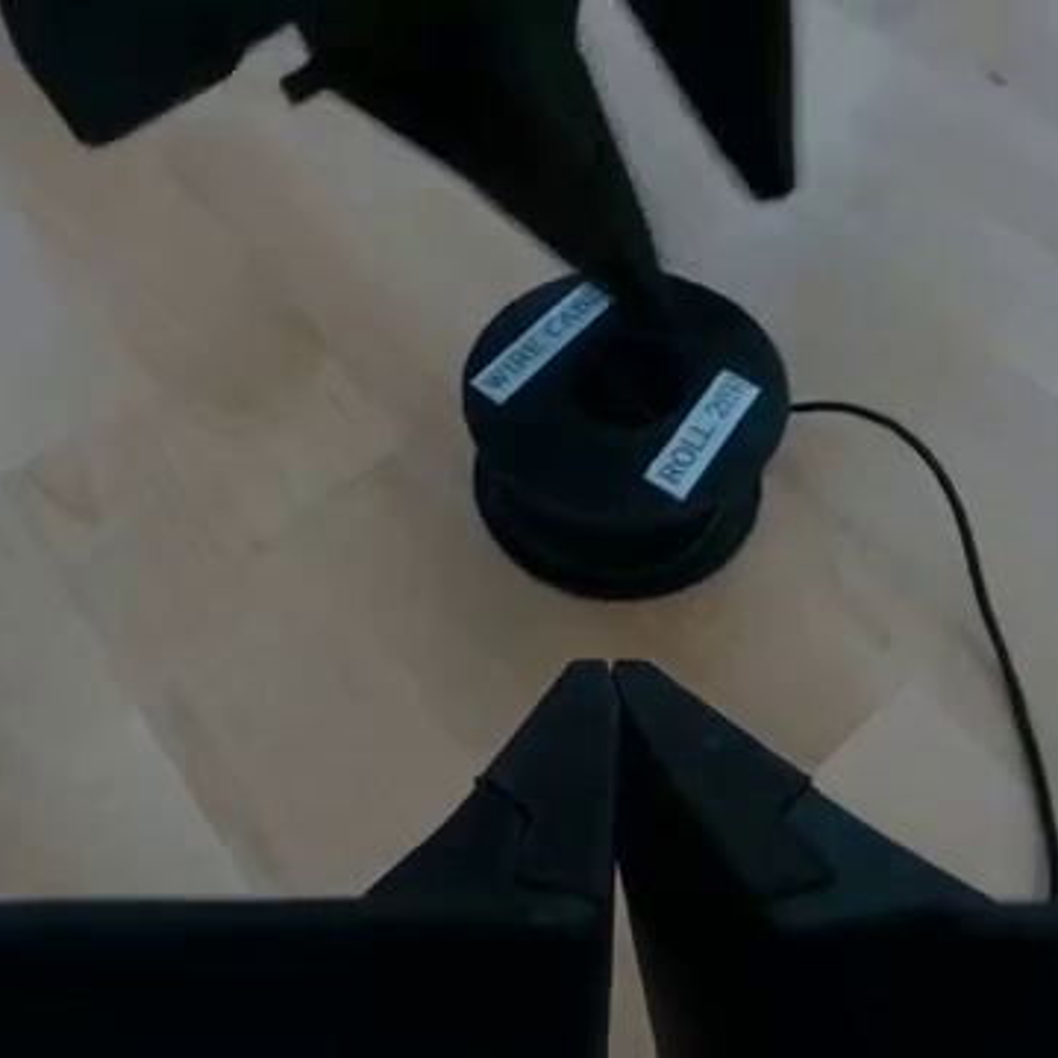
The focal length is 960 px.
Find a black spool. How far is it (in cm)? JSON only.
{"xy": [636, 415], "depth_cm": 20.5}
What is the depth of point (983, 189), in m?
0.283
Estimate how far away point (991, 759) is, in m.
0.193
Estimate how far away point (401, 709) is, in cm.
20.3
